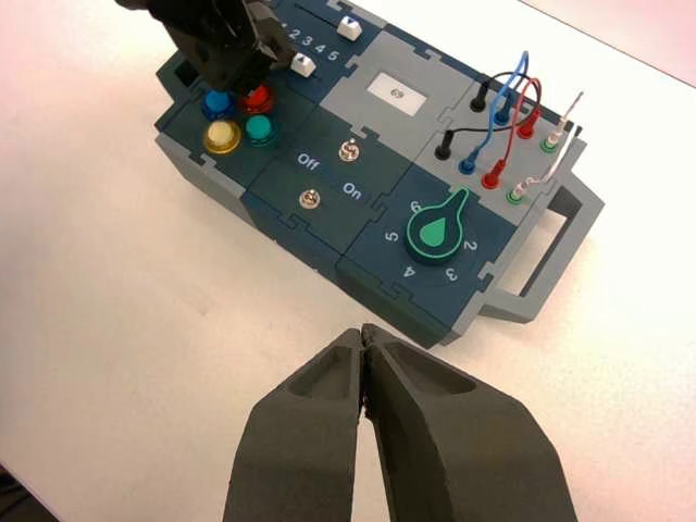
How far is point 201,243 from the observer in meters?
0.467

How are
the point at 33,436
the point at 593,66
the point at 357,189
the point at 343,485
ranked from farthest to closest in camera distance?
the point at 593,66
the point at 33,436
the point at 357,189
the point at 343,485

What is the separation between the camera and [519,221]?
373 millimetres

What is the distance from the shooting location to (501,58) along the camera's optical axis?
0.520m

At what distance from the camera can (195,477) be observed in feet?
1.324

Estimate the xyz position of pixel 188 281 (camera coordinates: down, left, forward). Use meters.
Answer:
(0.020, 0.159, 0.455)

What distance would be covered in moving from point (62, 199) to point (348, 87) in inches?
12.93

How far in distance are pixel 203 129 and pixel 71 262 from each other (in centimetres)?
20.6

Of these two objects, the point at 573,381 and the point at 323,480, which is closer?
the point at 323,480

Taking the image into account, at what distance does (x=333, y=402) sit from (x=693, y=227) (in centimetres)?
50.9

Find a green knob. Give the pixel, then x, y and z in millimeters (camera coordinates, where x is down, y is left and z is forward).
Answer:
(438, 232), at (-22, -68, 350)

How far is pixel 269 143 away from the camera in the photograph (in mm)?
397

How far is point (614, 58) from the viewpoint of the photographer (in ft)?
1.697

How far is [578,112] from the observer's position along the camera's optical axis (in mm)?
499

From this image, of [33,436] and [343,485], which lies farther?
[33,436]

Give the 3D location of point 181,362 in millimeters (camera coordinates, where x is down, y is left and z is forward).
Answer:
(97, 159, 433)

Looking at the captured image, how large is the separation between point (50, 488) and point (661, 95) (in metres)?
0.722

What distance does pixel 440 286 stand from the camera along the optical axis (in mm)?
359
